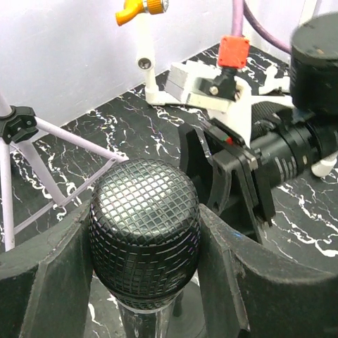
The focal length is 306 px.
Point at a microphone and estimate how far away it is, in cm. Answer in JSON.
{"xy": [142, 190], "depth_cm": 11.7}
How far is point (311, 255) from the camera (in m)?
0.515
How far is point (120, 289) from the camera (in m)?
0.113
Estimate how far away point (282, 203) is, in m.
0.577
